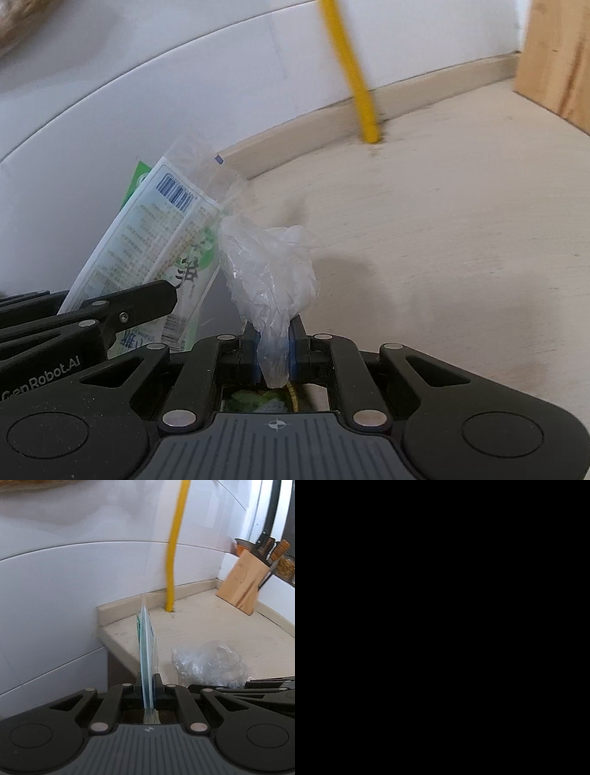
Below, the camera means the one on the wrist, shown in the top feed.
The camera's distance to the spot at pixel (136, 50) comes out to 23.2 centimetres.
In the comparison between the yellow pipe at (346, 50) and the spot at pixel (541, 302), the closer to the camera is the spot at pixel (541, 302).
The photo places the printed wrapper at (156, 241) at a depth of 15.8 centimetres.
The bench at (472, 237) has a depth from the camera of 22.9 centimetres.
Looking through the camera, the spot at pixel (524, 325) is about 16.9 centimetres away.
